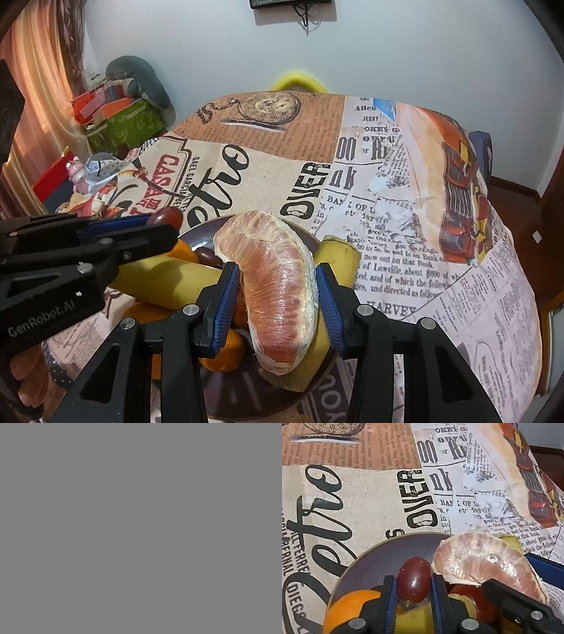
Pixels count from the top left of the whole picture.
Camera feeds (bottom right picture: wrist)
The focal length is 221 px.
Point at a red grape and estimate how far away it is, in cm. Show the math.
Pixel: (415, 584)
Edges: (412, 604), (416, 556)
Size in the image = √((416 - 412)² + (604 - 556)²) = 48 px
Actual size ≈ 2.7 cm
Depth = focal length × actual size / size in the image = 221 × 2.7 / 48 = 12.4 cm
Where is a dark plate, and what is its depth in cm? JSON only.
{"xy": [366, 561], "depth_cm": 20.5}
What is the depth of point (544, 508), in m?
0.32
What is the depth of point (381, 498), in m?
0.30
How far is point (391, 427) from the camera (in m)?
0.39
